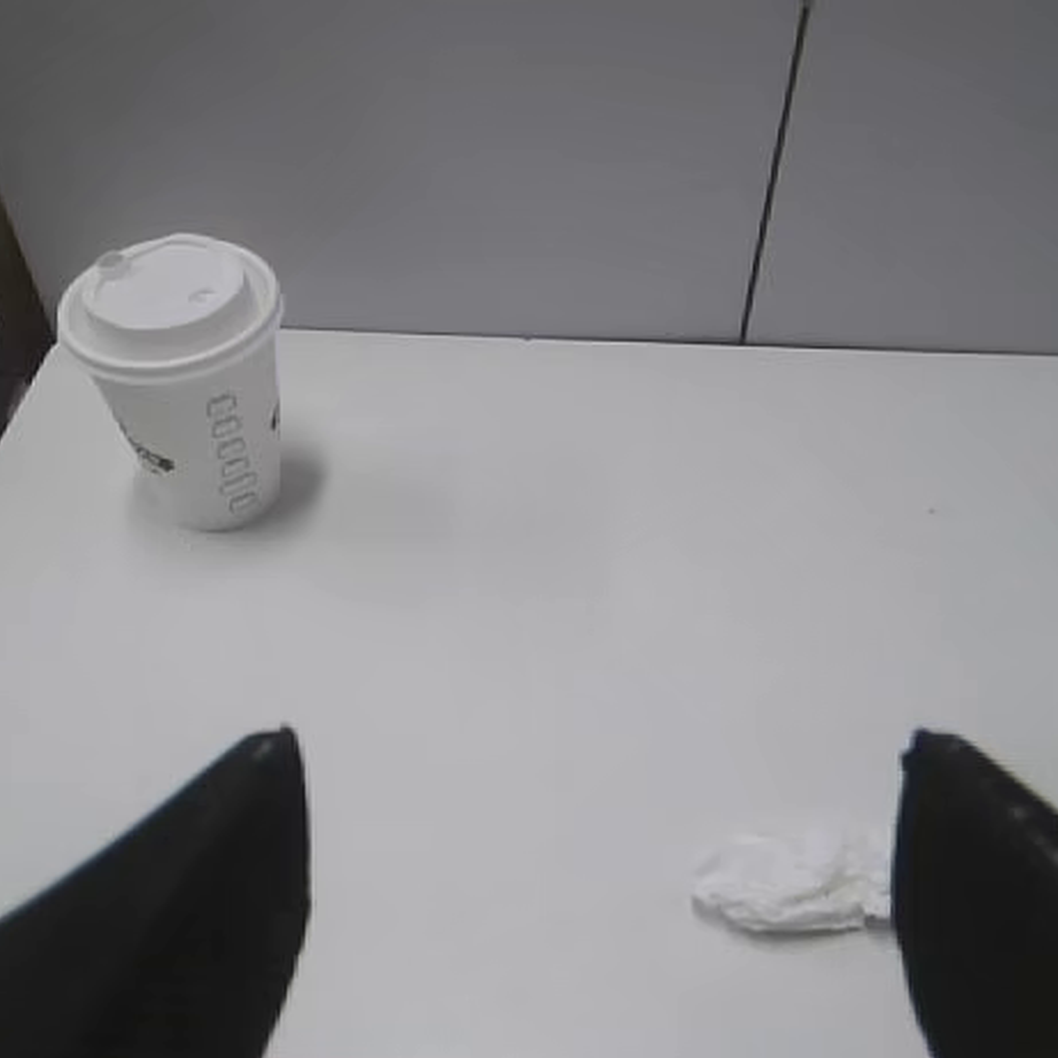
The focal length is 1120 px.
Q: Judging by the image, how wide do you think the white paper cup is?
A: approximately 73 millimetres
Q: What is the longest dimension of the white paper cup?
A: approximately 124 millimetres
